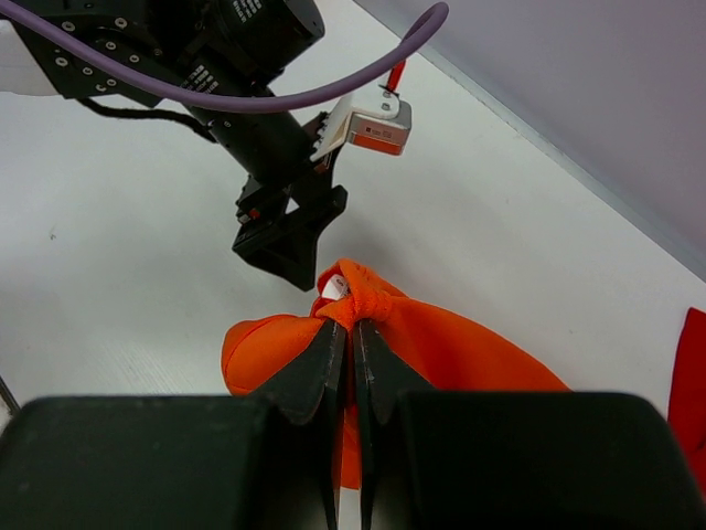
Find the distance between the spot at column 594, row 201 and the camera.
22.0 inches
Checking: how far is the spot at column 87, row 34 from my camera right now?
9.2 inches
The spot at column 623, row 380 is how far from the camera?
19.2 inches
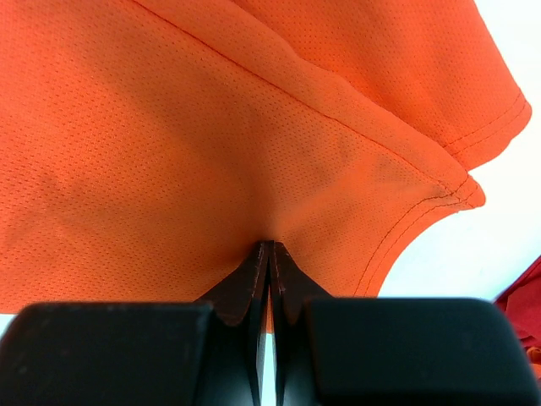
Find the distance between the spot at column 250, row 304 and the camera.
3.1 inches
Checking: how far is the spot at column 407, row 67 from my camera right now?
4.5 inches
The spot at column 199, row 123 is how far from the camera?
4.1 inches
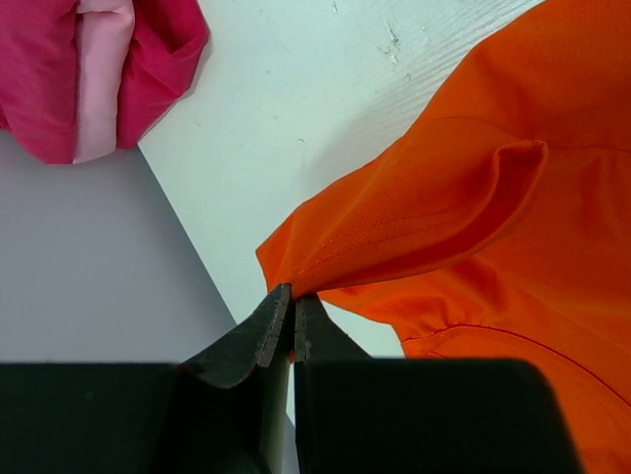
Find the distance between the spot at column 597, row 222 and the camera.
8.0 inches
Checking: how far is the spot at column 266, row 311 from my camera right now?
4.4 inches
The spot at column 408, row 46 is how far from the camera?
9.1 inches
